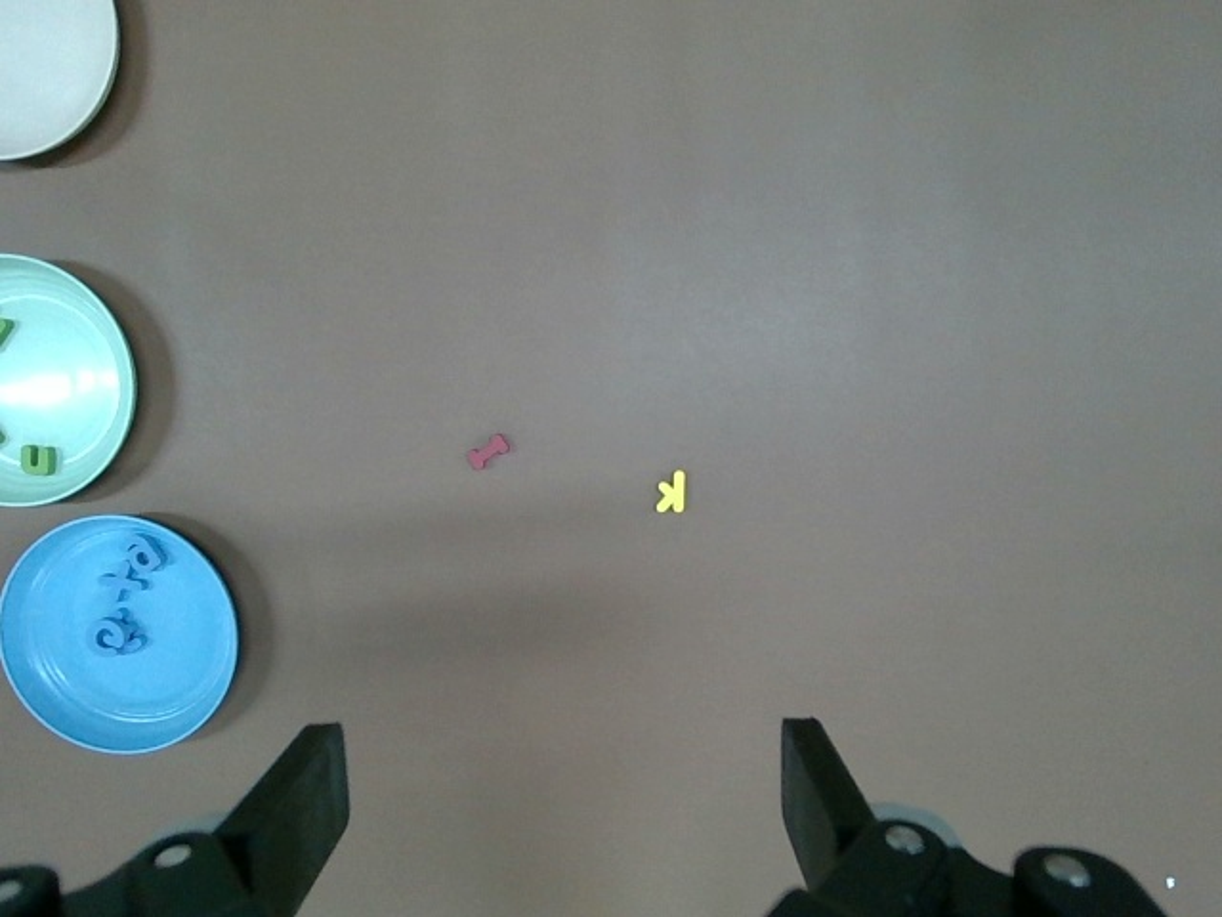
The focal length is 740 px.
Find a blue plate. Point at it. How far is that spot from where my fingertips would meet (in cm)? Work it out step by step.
Where the fingertips would meet: pixel (566, 730), depth ≈ 16.4 cm
Blue plate: pixel (117, 612), depth ≈ 60.9 cm
Ahead = object depth - fingertip depth = 60.9 - 16.4 = 44.5 cm
Right of the fingertips ≈ -40.3 cm
Down from the fingertips ≈ 6.6 cm
Total distance = √(ahead² + right² + down²) = √(44.5² + (-40.3)² + 6.6²) = 60.4 cm
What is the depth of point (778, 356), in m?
0.58
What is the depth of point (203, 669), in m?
0.61
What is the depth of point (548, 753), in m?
0.62
